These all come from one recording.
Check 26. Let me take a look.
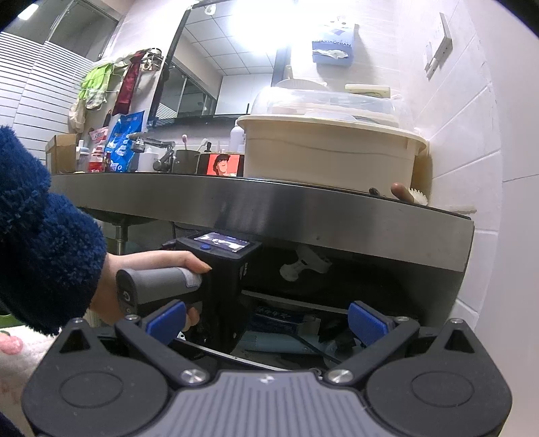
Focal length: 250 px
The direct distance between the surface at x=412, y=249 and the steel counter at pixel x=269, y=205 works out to 19.5 cm.
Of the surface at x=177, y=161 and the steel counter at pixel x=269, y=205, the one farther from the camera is the surface at x=177, y=161.
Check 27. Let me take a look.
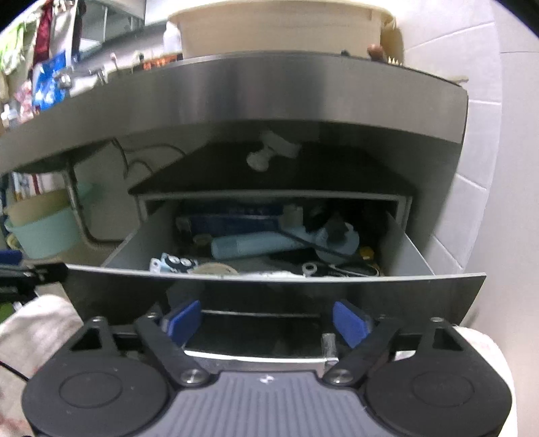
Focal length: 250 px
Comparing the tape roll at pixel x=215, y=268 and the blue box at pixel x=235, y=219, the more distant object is the blue box.
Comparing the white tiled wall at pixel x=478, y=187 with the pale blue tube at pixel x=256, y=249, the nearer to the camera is the white tiled wall.
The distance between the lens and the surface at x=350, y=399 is 4.6 cm.
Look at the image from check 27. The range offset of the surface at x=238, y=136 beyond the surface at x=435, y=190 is 42.9 cm.
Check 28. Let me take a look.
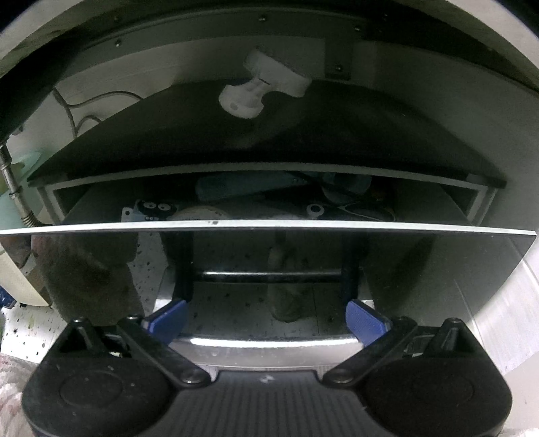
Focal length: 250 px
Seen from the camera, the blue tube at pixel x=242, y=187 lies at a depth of 31.5 cm.
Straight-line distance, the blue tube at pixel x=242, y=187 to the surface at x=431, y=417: 31.0 cm.
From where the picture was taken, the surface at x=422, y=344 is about 7.9 cm away.
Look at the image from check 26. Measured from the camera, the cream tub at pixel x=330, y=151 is 49.1 cm away.
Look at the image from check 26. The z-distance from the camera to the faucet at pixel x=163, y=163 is 82.2 cm.
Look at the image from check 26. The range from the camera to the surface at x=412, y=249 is 28.3 cm.
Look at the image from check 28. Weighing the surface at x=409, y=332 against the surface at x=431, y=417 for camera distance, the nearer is the surface at x=431, y=417.
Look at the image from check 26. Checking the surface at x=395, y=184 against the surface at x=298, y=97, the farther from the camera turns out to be the surface at x=298, y=97.
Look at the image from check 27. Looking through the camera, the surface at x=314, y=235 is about 40.4 cm away.
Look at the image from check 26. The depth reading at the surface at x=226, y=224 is 34.5 cm.
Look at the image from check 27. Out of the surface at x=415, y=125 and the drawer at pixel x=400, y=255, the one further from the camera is the drawer at pixel x=400, y=255.
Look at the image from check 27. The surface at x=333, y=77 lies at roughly 20.1 cm from the camera.
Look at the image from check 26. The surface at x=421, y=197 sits 38.3 cm from the camera.
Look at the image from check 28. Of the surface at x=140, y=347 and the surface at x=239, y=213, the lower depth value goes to the surface at x=140, y=347.
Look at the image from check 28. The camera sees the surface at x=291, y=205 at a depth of 31.9 cm.
